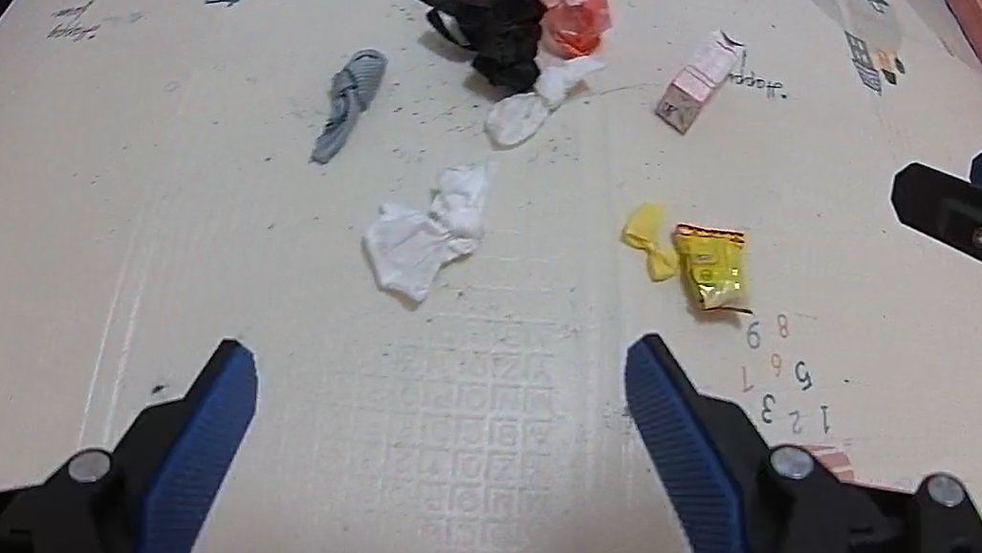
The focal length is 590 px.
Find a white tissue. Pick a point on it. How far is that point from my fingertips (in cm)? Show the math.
Where the fingertips would meet: at (438, 346), depth: about 13.1 cm
White tissue: at (406, 245), depth: about 44.4 cm
Forward = object depth - fingertip depth = 44.4 - 13.1 = 31.3 cm
Right of the fingertips: about -2.5 cm
Down from the fingertips: about 0.4 cm
Straight-line distance = sqrt(forward^2 + right^2 + down^2) = sqrt(31.3^2 + (-2.5)^2 + 0.4^2) = 31.4 cm
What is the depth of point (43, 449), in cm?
34.9
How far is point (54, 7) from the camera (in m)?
0.613
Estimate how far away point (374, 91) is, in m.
0.530
